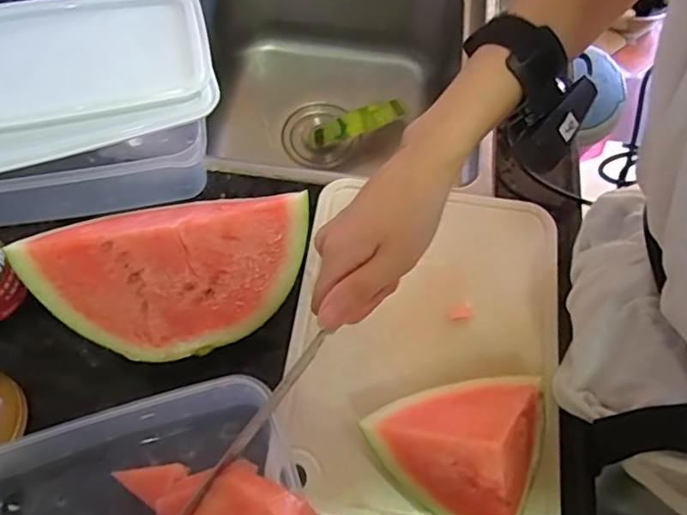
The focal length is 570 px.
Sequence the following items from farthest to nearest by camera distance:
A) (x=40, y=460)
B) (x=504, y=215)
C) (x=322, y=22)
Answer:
(x=322, y=22)
(x=504, y=215)
(x=40, y=460)

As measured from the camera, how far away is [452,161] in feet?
1.165

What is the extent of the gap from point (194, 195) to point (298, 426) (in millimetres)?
235

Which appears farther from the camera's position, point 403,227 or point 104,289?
point 104,289

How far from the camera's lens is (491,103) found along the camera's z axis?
0.362m

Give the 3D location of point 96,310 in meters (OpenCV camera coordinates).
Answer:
(-0.183, 0.039, 0.420)

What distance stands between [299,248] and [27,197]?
0.779 ft

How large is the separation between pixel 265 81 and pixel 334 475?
585mm

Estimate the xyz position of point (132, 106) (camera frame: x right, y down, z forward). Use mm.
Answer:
(-177, -126, 478)

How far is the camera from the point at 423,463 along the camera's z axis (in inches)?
15.28

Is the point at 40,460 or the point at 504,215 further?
the point at 504,215

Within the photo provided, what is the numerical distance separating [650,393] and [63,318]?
0.406 meters

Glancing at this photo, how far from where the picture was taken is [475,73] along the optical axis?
370 mm

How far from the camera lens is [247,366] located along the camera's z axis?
18.29 inches

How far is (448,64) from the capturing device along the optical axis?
2.573ft

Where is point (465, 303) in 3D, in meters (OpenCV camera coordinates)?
(0.104, 0.040, 0.493)

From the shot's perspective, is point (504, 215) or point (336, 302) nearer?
point (336, 302)

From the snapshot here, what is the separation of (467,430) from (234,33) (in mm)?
662

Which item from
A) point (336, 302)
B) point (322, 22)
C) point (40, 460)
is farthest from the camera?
point (322, 22)

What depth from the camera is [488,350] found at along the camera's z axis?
47.4 centimetres

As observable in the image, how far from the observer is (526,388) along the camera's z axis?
407 mm

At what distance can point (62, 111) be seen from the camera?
1.547 ft

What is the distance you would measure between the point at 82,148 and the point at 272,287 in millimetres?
195
